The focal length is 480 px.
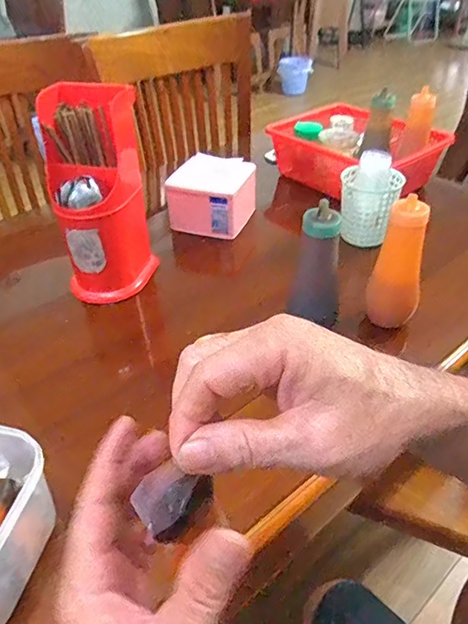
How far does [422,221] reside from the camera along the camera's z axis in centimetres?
56.5

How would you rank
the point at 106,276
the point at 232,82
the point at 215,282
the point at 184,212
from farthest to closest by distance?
the point at 232,82
the point at 215,282
the point at 184,212
the point at 106,276

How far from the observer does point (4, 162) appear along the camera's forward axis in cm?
102.9

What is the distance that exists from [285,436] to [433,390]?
79mm

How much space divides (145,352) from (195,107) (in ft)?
2.014

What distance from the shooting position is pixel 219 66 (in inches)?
42.85

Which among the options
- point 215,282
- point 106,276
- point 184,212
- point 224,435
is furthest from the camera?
point 215,282

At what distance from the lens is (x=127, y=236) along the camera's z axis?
2.298ft

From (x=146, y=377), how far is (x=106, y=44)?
661mm

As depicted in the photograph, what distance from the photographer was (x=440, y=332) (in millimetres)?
1194

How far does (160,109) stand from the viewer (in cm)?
109.2

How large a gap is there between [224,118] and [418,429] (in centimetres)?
108.4

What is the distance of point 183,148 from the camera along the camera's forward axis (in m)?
1.166

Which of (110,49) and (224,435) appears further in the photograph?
(110,49)

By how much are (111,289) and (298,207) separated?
48.8 centimetres

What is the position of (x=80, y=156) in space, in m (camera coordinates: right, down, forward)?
(-0.207, -0.209, 0.652)

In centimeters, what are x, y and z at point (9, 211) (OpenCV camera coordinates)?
(-50.3, -22.4, 108.3)

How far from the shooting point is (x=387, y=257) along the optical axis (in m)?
0.607

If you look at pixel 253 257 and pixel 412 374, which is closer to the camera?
pixel 412 374

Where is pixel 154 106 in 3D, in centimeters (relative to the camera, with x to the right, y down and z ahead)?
(-17.9, -46.1, 108.3)

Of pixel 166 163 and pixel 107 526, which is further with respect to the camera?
pixel 166 163

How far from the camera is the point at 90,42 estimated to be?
0.944m

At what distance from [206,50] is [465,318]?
2.796 feet
